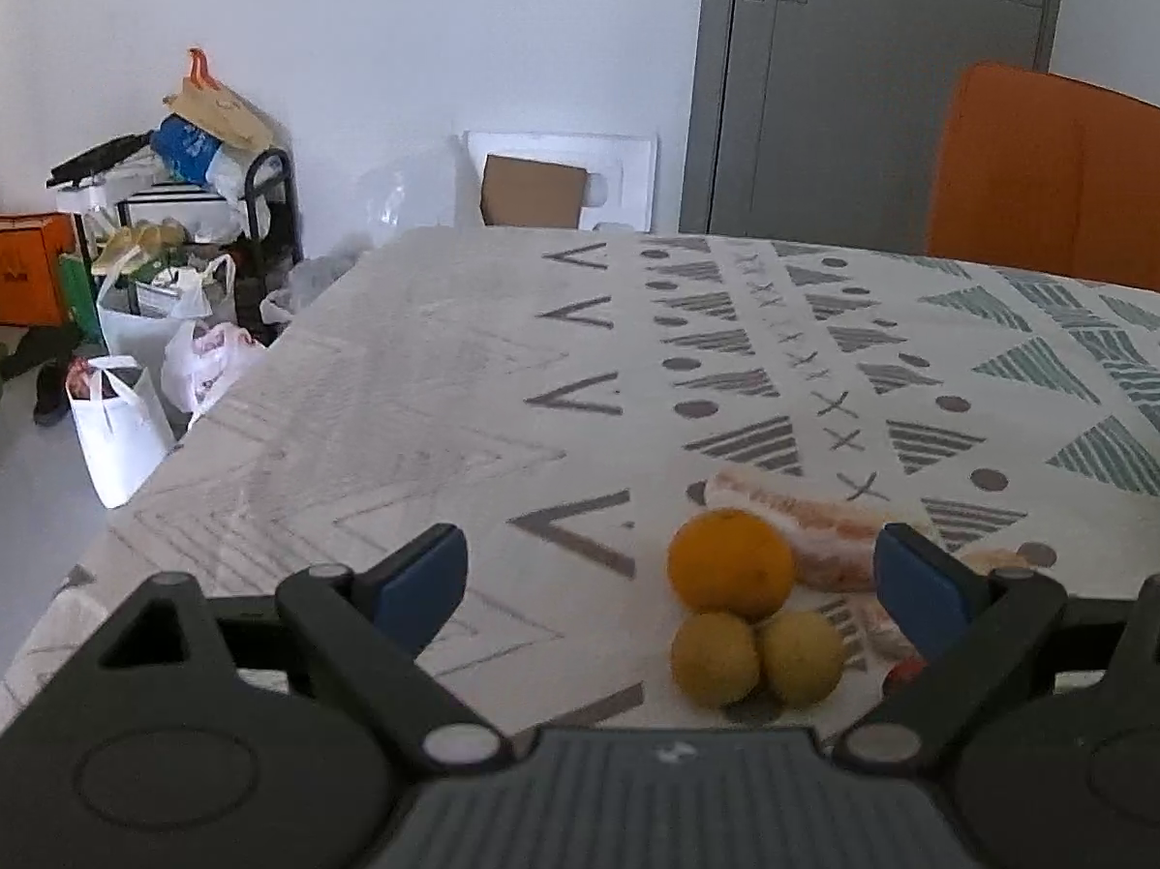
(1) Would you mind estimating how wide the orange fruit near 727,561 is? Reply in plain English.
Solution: For the orange fruit near 727,561, the width is 1.5 inches.
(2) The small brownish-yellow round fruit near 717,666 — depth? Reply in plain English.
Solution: The depth of the small brownish-yellow round fruit near 717,666 is 7.2 inches.
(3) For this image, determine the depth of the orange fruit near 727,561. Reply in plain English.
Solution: From the lens, the orange fruit near 727,561 is about 7.9 inches away.
